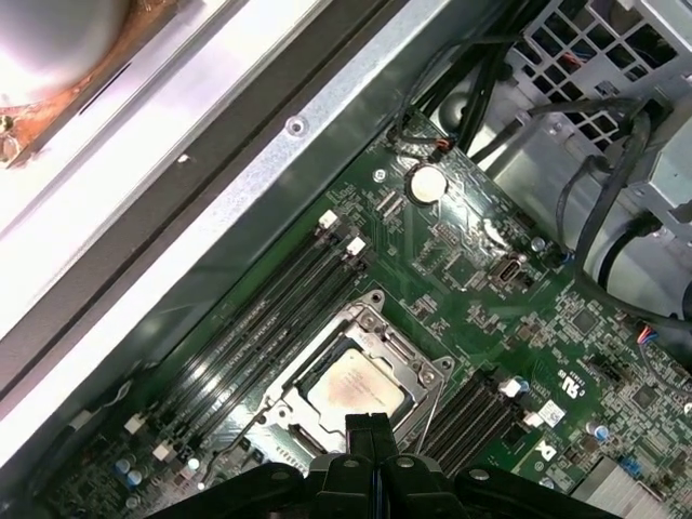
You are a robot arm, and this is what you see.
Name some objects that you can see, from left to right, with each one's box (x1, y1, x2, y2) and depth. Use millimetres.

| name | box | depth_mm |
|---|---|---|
| green motherboard | [42, 135, 692, 519] | 250 |
| black RAM slot | [177, 257, 343, 435] | 239 |
| black RAM slot | [196, 270, 357, 438] | 241 |
| silver CPU processor | [263, 290, 454, 452] | 236 |
| black cable | [391, 36, 521, 145] | 202 |
| black RAM slot | [423, 371, 520, 477] | 243 |
| black cable | [471, 98, 641, 163] | 212 |
| black cable | [556, 156, 610, 254] | 267 |
| silver heatsink | [572, 458, 669, 519] | 240 |
| black cable | [574, 111, 692, 331] | 178 |
| black cable | [597, 212, 662, 290] | 259 |
| black cable | [638, 342, 692, 399] | 239 |

